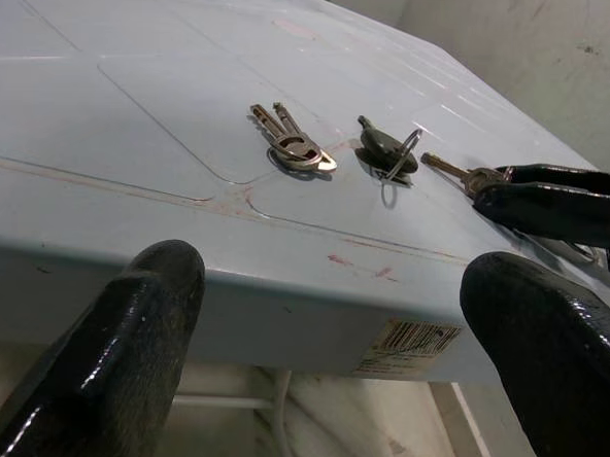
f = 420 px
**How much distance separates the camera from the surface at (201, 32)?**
30.8 cm

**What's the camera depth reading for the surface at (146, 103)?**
18.6 cm

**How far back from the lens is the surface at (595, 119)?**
83.7 cm

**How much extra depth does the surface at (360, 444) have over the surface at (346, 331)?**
75.2 cm

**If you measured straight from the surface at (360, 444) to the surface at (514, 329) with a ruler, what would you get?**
93.1 cm

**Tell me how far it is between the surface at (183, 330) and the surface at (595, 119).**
100.2 cm

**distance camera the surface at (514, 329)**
8.0 cm

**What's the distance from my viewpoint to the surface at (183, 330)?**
8.6 cm

